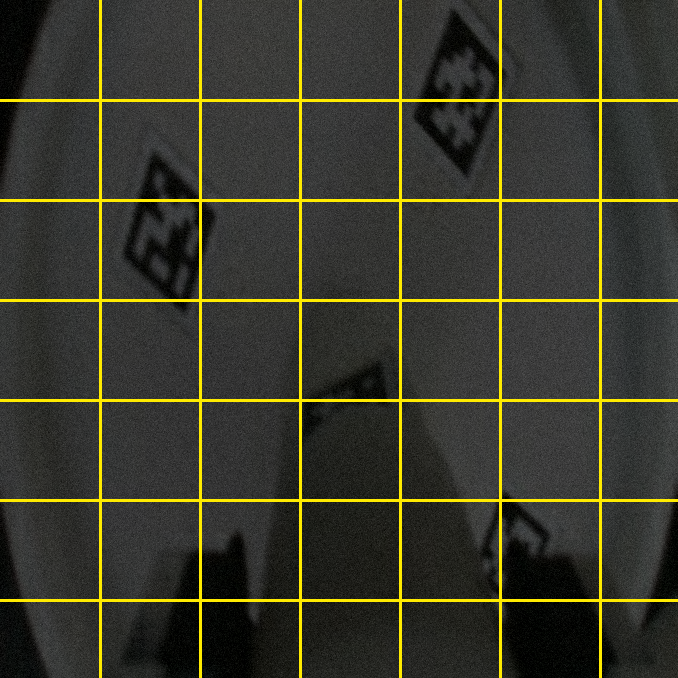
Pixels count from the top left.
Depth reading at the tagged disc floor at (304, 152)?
approximately 139 mm

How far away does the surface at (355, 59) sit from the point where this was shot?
approximately 137 mm

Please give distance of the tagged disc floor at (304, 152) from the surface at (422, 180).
approximately 35 mm

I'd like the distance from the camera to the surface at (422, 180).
approximately 143 mm

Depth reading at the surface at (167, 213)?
approximately 139 mm

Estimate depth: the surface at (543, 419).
approximately 156 mm

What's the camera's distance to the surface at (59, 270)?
approximately 138 mm

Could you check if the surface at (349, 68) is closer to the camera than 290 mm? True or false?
true

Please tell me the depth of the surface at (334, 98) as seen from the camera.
approximately 138 mm

